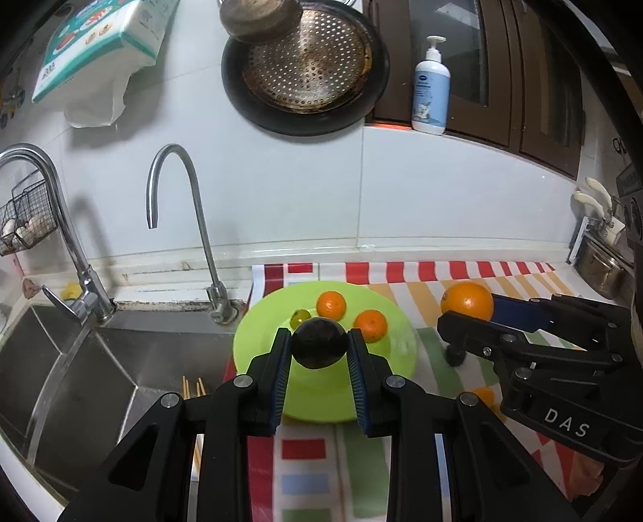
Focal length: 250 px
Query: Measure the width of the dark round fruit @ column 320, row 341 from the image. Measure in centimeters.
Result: 2.6 cm
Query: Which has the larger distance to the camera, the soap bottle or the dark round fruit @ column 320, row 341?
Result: the soap bottle
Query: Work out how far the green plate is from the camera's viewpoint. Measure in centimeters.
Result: 22.8 cm
